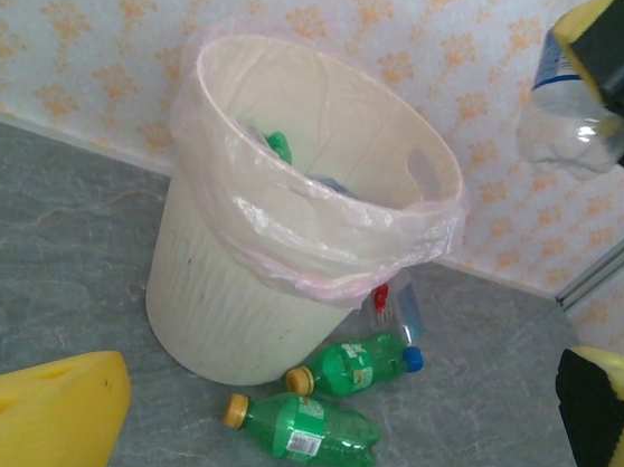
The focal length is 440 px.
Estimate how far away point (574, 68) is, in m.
0.254
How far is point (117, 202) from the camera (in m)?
0.596
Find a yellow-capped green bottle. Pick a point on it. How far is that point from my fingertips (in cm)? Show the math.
Where the fingertips would meet: pixel (340, 372), depth ~ 9.4 cm
Yellow-capped green bottle: pixel (351, 365), depth ~ 50.6 cm
Forward = object depth - fingertip depth = 50.6 - 9.4 = 41.2 cm
Right of the fingertips ~ 1.9 cm
Down from the fingertips ~ 14.5 cm
Total distance = sqrt(forward**2 + right**2 + down**2) = sqrt(41.2**2 + 1.9**2 + 14.5**2) = 43.7 cm
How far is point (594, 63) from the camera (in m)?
0.230
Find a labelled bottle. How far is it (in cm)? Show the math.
Pixel: (306, 431)
Edges: (225, 411), (371, 446)
Size in pixels = sqrt((371 - 225)**2 + (446 - 411)**2) = 150 px
Physical size ~ 15.3 cm
Depth = focal length * physical size / size in pixels = 440 * 15.3 / 150 = 44.9 cm
